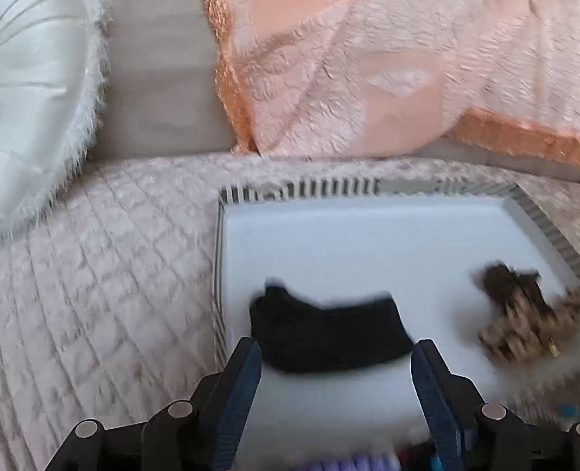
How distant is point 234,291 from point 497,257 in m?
0.246

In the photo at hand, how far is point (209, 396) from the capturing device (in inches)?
3.19

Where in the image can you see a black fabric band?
[331, 339]

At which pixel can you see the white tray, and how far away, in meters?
(394, 233), 0.301 meters

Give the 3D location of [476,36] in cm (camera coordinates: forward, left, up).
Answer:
(31.2, -21.5, 25.3)

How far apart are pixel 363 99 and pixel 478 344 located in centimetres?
30.5

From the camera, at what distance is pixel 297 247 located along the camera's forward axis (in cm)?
28.5

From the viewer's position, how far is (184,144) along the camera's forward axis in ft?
1.496

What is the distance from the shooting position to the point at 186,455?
61 millimetres

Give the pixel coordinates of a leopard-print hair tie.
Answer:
(521, 317)

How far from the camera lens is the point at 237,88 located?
1.222 feet

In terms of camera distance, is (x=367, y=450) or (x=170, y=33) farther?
(x=170, y=33)

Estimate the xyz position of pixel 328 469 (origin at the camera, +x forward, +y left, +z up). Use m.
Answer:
(0.151, -0.017, -0.128)

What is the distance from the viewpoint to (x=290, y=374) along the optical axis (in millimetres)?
201

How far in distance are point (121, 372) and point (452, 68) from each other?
1.476ft

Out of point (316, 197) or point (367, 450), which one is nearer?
point (367, 450)

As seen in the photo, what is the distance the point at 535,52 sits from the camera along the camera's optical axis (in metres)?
0.311

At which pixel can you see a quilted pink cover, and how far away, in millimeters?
(68, 292), 253 millimeters

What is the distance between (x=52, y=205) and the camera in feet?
1.102

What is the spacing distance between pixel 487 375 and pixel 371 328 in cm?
9.4

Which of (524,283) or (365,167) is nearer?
(524,283)
